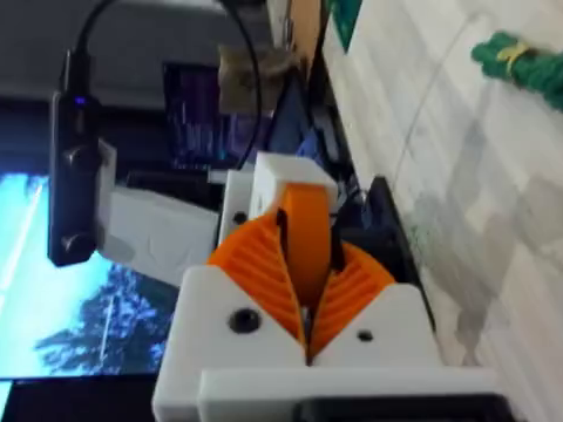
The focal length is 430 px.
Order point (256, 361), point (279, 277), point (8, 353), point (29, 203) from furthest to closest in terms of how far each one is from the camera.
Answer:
1. point (29, 203)
2. point (8, 353)
3. point (279, 277)
4. point (256, 361)

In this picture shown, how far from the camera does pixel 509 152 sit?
0.935ft

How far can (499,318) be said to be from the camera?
0.290 meters

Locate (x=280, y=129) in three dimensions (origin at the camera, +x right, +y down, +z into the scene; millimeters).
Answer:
(-1, -192, 1008)

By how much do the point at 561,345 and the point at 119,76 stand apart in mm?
3167

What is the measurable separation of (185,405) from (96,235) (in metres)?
0.238

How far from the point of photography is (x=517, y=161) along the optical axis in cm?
27.7

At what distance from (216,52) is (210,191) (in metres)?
3.003

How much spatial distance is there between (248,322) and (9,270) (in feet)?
10.233

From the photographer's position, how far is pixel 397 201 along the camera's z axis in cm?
46.5

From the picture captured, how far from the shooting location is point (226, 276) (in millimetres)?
160

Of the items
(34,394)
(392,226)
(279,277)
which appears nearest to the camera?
(279,277)

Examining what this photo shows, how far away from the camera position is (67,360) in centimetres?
257.5

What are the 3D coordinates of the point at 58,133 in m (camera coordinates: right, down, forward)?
(-0.147, -0.052, 0.289)

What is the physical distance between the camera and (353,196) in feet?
1.992

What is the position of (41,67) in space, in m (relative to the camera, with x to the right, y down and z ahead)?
(-1.521, -0.916, 2.785)

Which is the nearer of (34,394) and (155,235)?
(155,235)

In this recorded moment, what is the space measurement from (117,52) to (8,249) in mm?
1469

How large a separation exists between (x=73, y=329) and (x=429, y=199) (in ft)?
8.988

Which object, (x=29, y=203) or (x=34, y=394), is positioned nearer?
(x=34, y=394)

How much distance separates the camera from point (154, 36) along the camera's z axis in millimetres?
3000

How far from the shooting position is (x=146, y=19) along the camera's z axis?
2986 millimetres

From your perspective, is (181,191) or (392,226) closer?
(181,191)
